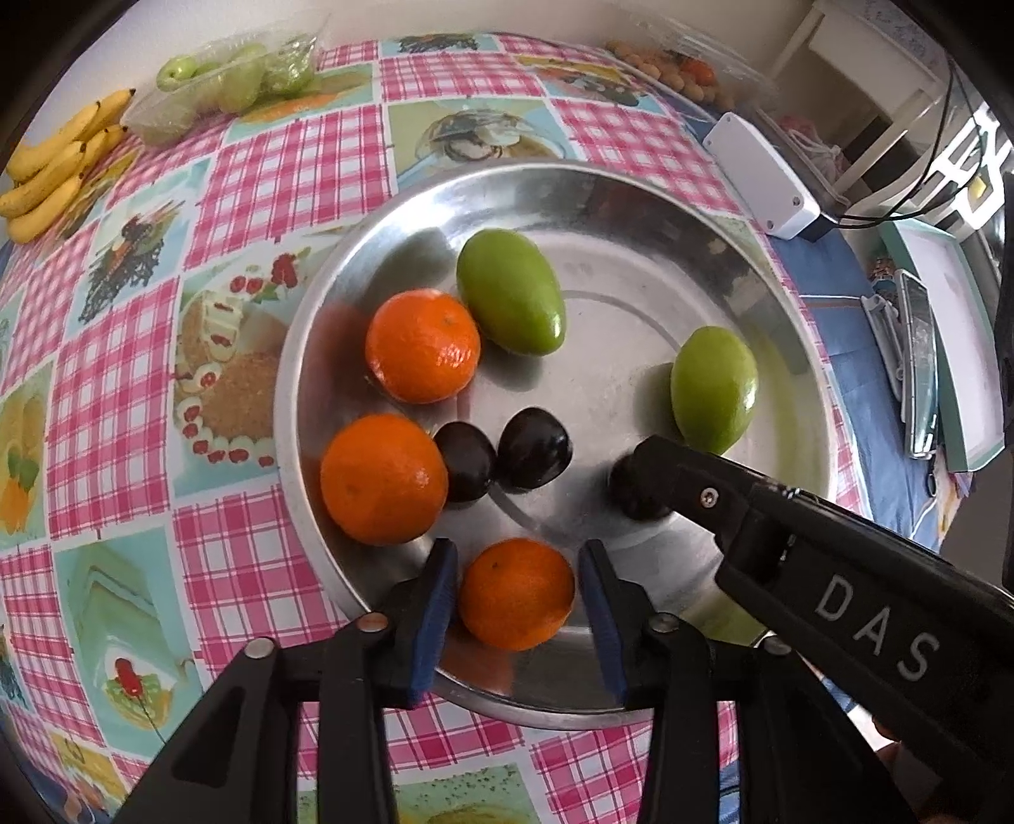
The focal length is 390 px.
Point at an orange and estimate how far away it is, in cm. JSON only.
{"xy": [420, 338], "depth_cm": 11.8}
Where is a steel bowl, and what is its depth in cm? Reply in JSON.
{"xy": [646, 270], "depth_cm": 18.0}
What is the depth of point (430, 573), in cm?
9.9
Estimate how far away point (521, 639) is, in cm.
10.5
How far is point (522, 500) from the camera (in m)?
0.15
